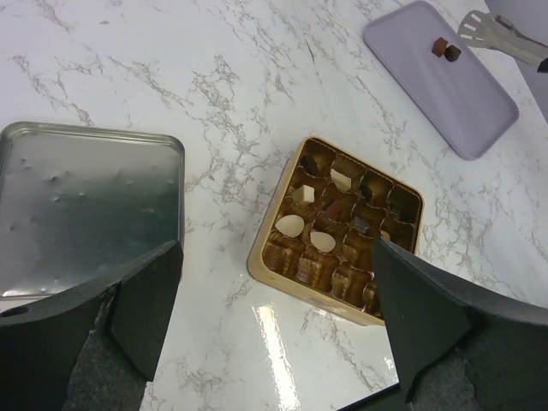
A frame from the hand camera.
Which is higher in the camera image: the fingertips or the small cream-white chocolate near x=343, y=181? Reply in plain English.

In the camera image, the small cream-white chocolate near x=343, y=181 appears higher than the fingertips.

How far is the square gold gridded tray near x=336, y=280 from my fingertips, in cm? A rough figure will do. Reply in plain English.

Distance from the fingertips to the square gold gridded tray near x=336, y=280: 27 cm.

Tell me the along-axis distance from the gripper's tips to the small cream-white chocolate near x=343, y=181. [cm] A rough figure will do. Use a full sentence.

In the gripper's forward direction, the gap from the tips to the small cream-white chocolate near x=343, y=181 measures 22 cm.

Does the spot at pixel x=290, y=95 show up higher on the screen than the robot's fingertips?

Yes.

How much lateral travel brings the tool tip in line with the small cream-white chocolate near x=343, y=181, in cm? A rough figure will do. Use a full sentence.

I need to move sideways to line up with the small cream-white chocolate near x=343, y=181, and the move is 9 cm right.

